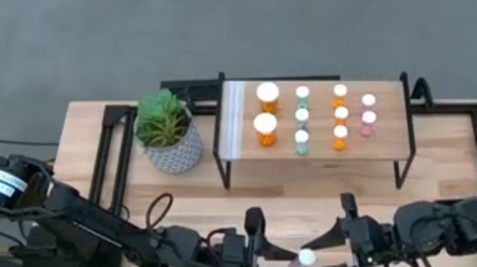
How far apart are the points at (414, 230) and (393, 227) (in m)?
0.090
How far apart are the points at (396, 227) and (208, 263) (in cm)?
30.4
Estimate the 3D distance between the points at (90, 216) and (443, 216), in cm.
51.1
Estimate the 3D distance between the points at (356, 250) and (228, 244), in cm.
19.7
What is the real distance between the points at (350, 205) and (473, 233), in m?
0.183
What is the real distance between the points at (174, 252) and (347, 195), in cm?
27.7
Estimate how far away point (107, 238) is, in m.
0.724
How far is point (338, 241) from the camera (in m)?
0.763
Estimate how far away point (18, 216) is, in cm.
66.9
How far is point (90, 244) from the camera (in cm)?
90.1
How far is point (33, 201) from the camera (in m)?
0.723
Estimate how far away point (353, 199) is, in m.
0.743
